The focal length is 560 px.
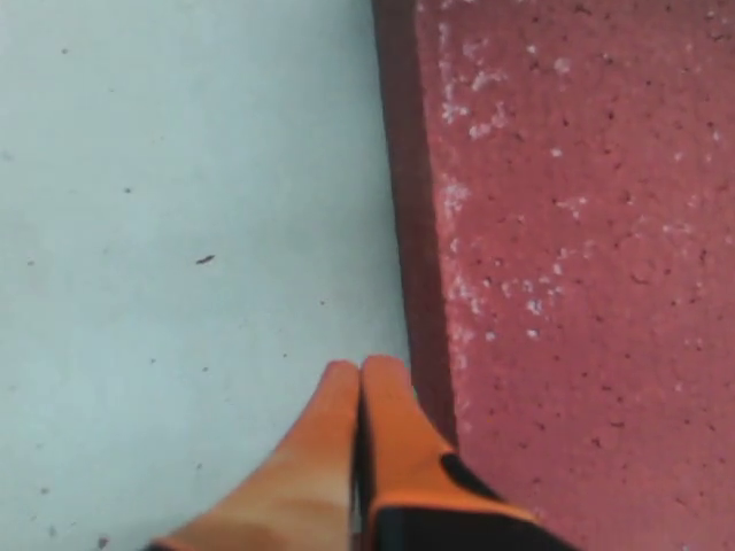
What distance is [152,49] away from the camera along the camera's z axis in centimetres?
15.8

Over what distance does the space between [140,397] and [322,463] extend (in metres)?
0.106

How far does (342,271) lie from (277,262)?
0.019 meters

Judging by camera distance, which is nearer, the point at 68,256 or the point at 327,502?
the point at 327,502

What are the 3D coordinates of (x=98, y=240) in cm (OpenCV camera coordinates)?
(-7.5, -0.3, 16.0)

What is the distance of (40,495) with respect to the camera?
6.47 inches

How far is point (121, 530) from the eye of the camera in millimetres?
167

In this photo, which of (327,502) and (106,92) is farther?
(106,92)

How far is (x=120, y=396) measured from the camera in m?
0.164

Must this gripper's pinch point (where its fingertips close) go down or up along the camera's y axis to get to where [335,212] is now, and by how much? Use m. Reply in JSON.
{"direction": "up", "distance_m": 0.043}

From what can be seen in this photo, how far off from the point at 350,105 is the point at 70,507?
0.142 meters

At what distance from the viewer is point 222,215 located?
163 millimetres

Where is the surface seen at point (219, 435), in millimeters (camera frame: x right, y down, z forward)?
(-43, 55, 168)

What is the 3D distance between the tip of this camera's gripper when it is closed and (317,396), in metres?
0.024

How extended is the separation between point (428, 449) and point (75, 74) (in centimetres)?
13.9

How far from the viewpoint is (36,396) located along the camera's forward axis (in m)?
0.161

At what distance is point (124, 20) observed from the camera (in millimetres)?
157

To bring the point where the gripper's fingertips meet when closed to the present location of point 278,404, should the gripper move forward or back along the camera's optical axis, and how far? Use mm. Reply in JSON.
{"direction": "forward", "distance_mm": 49}

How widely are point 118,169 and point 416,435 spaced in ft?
0.385

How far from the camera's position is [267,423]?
169 mm

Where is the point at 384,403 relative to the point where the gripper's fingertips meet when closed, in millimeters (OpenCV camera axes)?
(4, -6, -25)

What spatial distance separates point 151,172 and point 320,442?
10.6 centimetres

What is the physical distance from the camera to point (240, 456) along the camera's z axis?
169 millimetres

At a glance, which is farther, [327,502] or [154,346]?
[154,346]

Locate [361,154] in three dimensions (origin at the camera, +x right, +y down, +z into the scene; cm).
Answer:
(-0.1, -2.8, 16.6)
